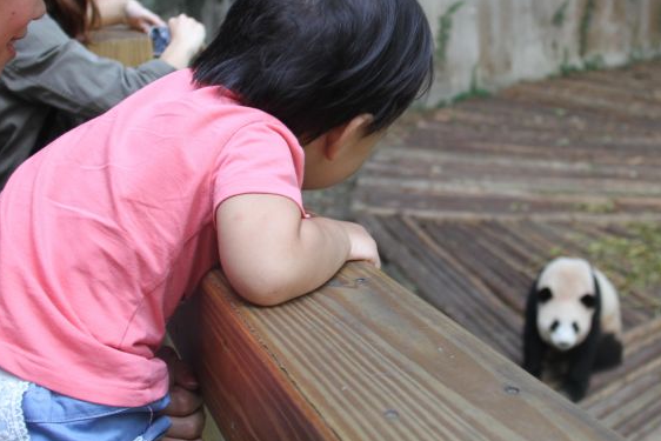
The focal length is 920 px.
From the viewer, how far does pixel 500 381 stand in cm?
64

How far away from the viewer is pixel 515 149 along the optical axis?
6.21 m

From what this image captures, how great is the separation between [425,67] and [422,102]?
257 inches

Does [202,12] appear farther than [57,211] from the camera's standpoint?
Yes

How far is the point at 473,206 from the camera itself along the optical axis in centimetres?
522

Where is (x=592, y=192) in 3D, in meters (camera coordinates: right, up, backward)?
(1.54, 0.16, -5.33)

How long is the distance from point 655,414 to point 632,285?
108 cm

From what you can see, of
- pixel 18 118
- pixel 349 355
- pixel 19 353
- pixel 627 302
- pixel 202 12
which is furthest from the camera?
pixel 202 12

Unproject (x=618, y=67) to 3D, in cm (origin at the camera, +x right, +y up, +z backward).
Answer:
(284, 151, -885)

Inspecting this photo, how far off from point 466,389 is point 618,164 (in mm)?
5463

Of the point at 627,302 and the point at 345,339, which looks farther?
the point at 627,302

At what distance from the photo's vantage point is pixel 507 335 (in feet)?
12.8

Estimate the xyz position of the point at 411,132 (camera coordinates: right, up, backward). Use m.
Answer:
(0.60, 0.65, -6.79)

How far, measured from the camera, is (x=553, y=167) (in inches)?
229

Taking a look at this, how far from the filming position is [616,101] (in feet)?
24.6

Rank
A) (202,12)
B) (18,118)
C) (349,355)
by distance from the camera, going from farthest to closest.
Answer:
(202,12)
(18,118)
(349,355)

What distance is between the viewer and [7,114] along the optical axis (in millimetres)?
1691

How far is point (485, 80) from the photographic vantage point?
8.09 metres

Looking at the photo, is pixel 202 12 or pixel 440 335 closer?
pixel 440 335

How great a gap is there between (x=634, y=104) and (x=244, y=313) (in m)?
7.13

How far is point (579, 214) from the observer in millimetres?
5035

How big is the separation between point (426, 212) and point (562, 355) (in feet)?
4.91

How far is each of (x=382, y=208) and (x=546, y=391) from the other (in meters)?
4.57
